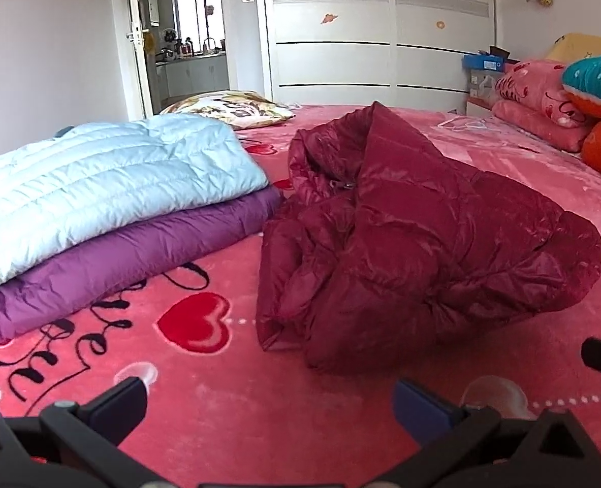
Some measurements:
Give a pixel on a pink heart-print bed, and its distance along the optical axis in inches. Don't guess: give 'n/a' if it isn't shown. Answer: (222, 408), 10.1 in
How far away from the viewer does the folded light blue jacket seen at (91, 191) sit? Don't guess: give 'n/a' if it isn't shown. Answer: 14.3 in
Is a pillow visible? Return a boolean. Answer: True
